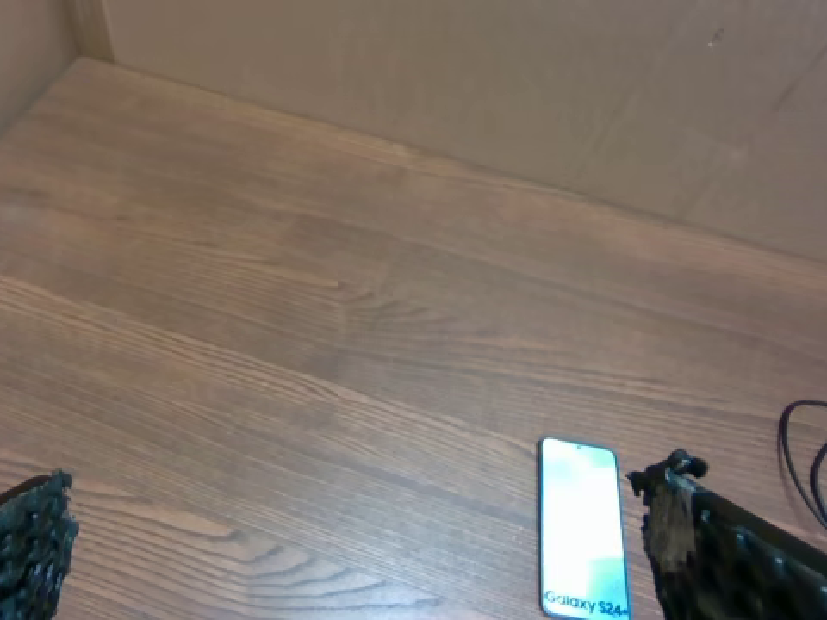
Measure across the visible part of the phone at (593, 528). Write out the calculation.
Actual span ≈ 7.9 cm
Opposite edges: (540, 530), (623, 527)
Span in the image = √((623 - 540)² + (530 - 527)²) = 83 px
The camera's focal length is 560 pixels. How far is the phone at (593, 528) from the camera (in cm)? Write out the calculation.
Depth = focal length · actual span / span in the image = 560 · 7.9 / 83 = 53.3 cm
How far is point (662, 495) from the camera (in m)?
0.09
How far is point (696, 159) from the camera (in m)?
0.67
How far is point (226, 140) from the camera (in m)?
0.74
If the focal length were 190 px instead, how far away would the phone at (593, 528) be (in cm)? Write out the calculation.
Depth = focal length · actual span / span in the image = 190 · 7.9 / 83 = 18.1 cm
